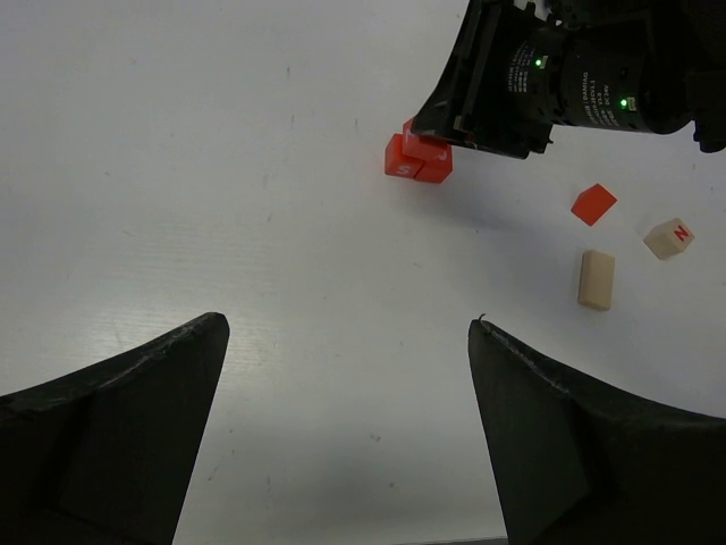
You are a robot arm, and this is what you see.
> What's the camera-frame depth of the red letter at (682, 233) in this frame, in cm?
48.2
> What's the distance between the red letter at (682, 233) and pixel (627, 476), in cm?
53.2
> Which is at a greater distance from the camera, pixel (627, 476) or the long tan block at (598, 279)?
long tan block at (598, 279)
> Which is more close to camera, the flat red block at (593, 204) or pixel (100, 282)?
pixel (100, 282)
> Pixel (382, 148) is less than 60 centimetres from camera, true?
Yes.
